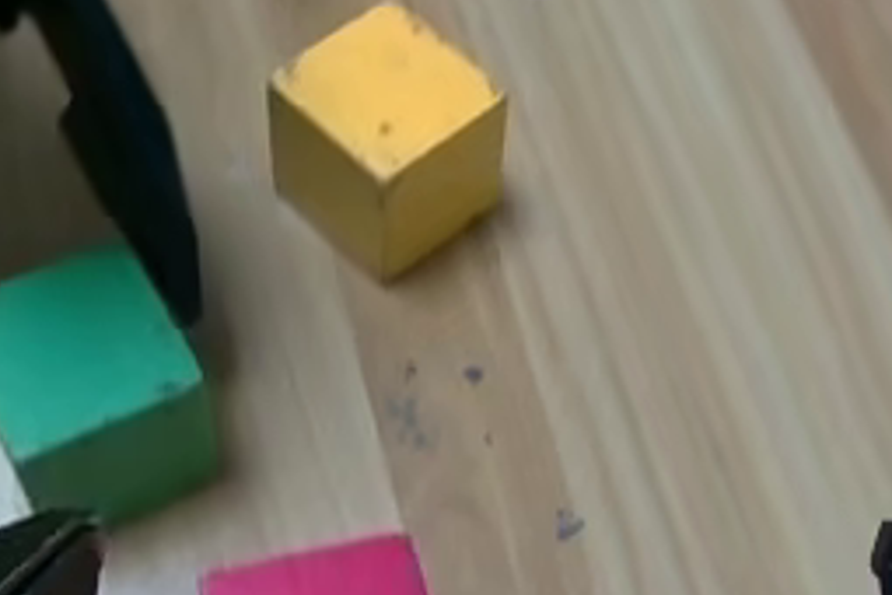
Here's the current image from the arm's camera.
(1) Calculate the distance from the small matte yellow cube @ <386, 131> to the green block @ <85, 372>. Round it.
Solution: The distance from the small matte yellow cube @ <386, 131> to the green block @ <85, 372> is 3 in.
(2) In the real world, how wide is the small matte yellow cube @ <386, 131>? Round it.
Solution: The small matte yellow cube @ <386, 131> is roughly 2 in across.
